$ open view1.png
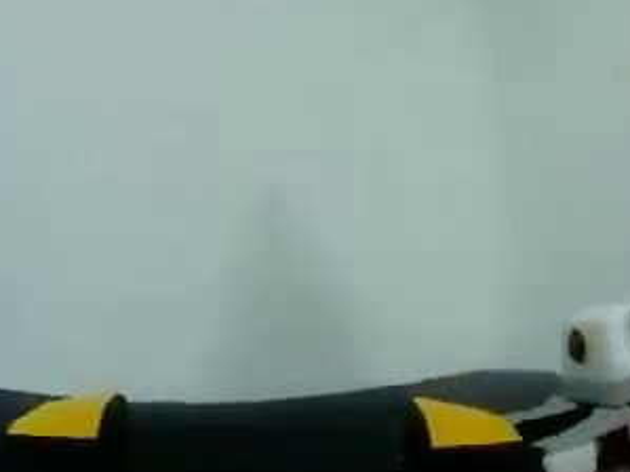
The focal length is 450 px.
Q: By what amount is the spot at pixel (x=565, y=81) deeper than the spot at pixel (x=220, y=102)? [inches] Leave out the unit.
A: 7.7
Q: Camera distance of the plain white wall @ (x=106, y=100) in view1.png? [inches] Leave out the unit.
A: 18.9
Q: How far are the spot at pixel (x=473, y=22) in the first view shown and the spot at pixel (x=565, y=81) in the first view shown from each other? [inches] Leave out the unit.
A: 10.5
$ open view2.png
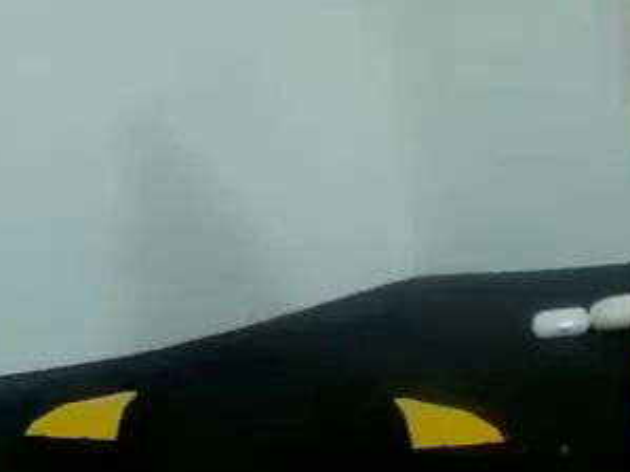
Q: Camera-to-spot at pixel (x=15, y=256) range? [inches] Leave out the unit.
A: 16.6
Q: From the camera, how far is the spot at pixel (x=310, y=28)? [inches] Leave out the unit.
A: 28.9
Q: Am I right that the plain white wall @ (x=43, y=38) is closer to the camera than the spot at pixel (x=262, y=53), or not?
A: yes
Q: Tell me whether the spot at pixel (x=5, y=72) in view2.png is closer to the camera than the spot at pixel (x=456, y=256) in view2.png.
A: yes
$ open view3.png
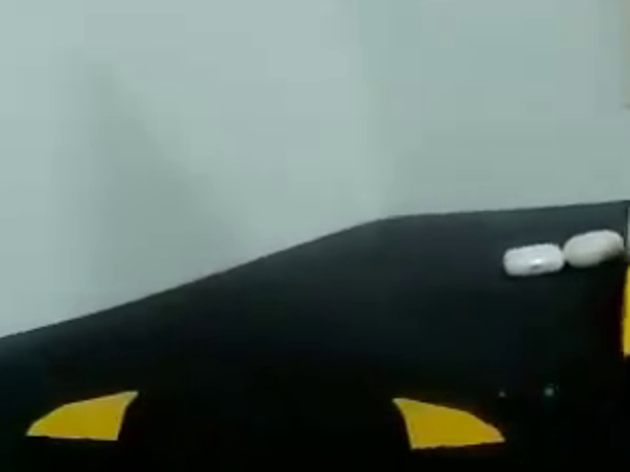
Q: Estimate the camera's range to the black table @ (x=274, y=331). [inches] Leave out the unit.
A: 14.0
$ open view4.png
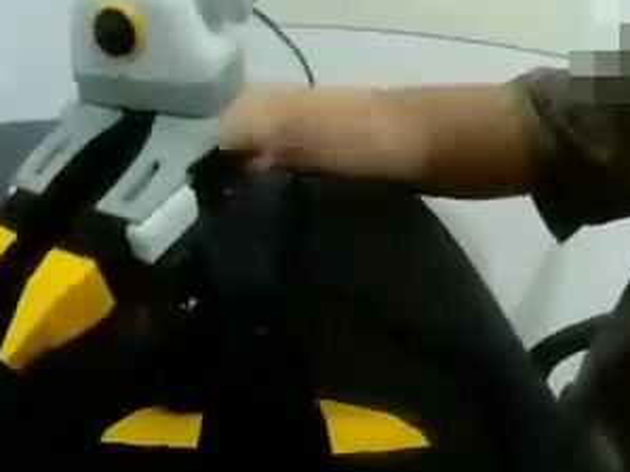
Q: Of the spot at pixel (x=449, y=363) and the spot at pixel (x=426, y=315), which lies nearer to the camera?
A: spot at pixel (x=449, y=363)
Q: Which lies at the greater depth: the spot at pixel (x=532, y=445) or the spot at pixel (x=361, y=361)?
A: spot at pixel (x=361, y=361)
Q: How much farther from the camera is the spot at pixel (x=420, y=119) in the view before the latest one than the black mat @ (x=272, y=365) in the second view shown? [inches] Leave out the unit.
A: 15.6
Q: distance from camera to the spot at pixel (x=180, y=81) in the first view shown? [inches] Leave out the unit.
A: 21.0
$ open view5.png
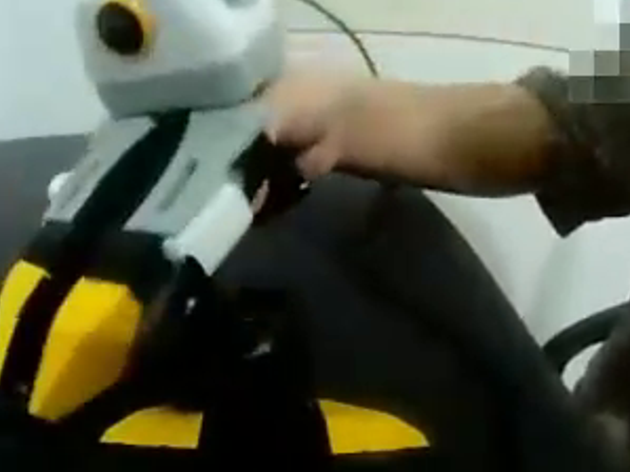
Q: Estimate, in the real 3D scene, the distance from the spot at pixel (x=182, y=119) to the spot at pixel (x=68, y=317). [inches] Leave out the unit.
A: 3.6
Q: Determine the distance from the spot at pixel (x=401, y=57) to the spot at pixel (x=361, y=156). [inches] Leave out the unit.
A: 18.4
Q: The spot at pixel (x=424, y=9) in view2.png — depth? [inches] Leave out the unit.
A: 32.0
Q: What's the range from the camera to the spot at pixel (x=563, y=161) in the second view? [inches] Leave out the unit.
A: 27.0
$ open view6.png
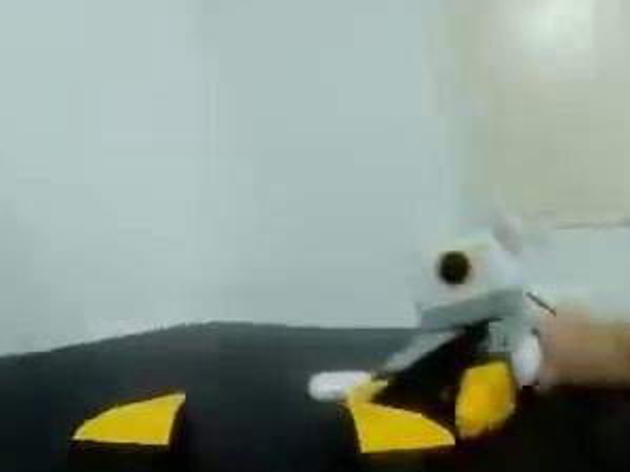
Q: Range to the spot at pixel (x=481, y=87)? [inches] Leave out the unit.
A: 27.2
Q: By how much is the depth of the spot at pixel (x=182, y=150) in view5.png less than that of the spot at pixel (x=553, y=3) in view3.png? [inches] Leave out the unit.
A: 17.2
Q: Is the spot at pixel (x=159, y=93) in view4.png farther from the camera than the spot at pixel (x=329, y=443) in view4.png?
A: yes
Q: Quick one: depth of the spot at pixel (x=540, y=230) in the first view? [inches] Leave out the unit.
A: 32.1
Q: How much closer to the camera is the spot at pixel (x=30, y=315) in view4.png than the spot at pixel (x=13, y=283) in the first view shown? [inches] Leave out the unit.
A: 11.5
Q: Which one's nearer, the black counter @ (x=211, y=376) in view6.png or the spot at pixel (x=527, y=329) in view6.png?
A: spot at pixel (x=527, y=329) in view6.png
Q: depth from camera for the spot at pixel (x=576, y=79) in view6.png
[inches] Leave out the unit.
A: 24.5
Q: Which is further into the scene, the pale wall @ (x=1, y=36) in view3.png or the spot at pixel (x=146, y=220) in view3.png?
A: spot at pixel (x=146, y=220) in view3.png
